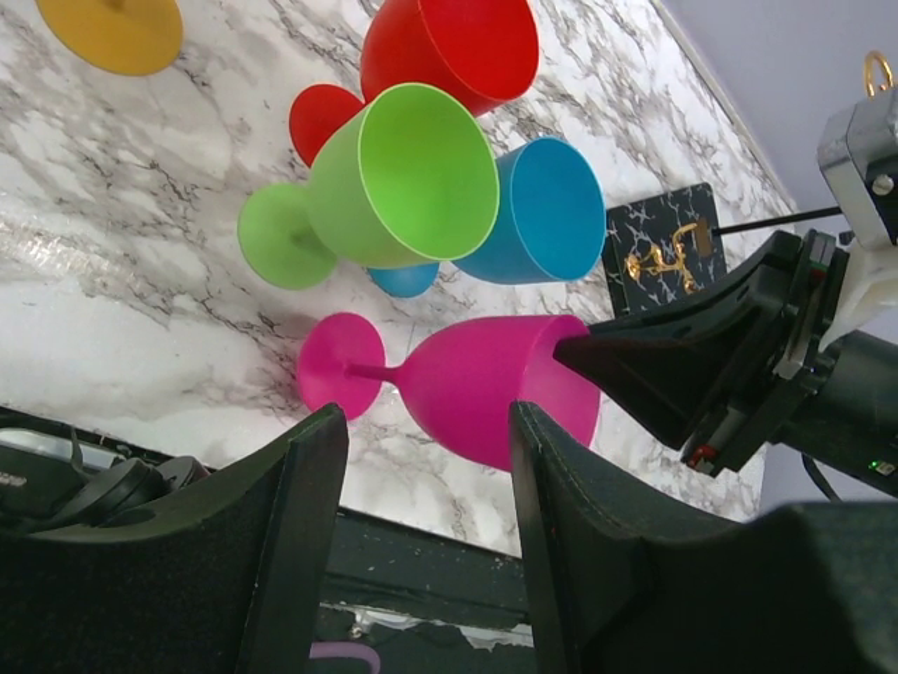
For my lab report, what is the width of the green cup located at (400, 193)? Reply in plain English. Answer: The width across the green cup located at (400, 193) works out to 7.1 cm.
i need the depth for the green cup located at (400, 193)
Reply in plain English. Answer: The green cup located at (400, 193) is at a depth of 32.1 cm.
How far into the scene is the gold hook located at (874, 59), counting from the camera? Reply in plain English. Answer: In camera coordinates, the gold hook located at (874, 59) has a depth of 38.1 cm.
